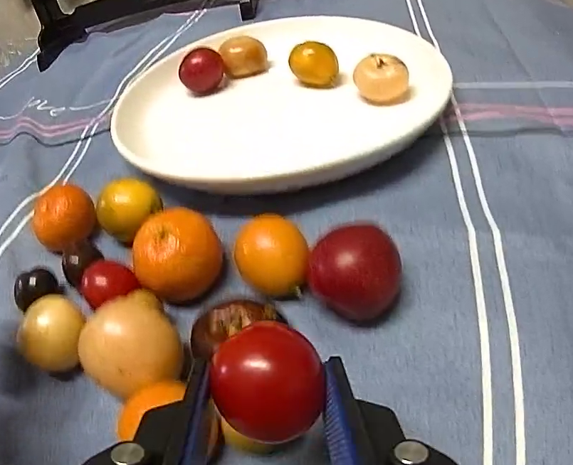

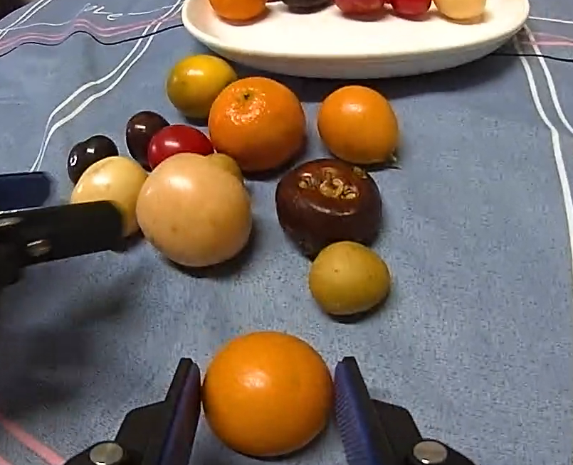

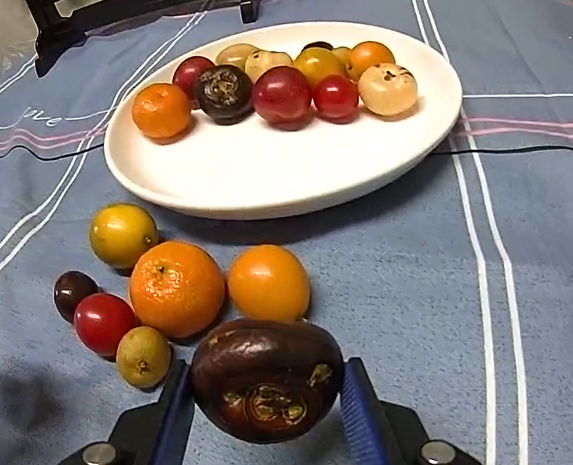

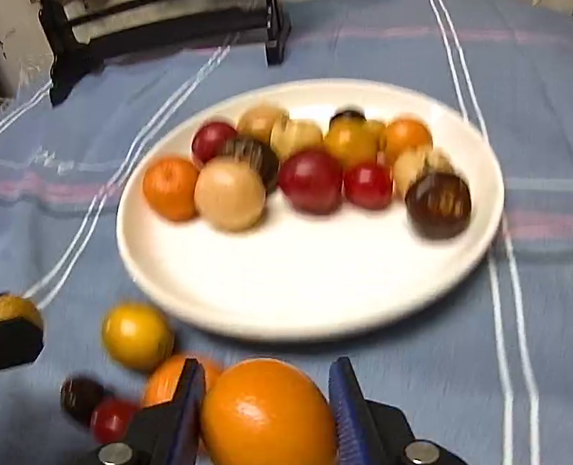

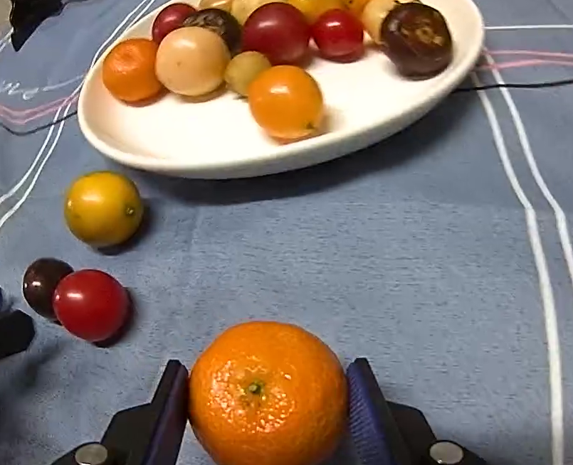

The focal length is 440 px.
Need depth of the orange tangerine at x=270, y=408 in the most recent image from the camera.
3.8 inches.
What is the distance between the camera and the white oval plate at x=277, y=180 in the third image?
10.7 inches.
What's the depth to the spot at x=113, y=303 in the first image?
6.7 inches.
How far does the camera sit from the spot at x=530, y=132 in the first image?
10.3 inches.
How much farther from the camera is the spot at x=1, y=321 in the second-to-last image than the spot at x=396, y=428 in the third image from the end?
1.5 inches.
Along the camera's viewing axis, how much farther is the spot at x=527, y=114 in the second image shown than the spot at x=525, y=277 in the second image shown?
2.3 inches.
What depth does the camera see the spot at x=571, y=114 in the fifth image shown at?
7.4 inches.
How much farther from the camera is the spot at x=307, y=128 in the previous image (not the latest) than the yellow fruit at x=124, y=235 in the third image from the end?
3.2 inches.
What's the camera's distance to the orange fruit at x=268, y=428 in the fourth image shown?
3.6 inches.
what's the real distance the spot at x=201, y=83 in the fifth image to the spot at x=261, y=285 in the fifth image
5.5 inches.
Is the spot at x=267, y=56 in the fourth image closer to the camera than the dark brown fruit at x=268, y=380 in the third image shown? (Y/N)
N.
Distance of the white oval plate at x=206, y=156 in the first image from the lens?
11.8 inches.
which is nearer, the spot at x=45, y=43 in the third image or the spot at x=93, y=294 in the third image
The spot at x=93, y=294 in the third image.
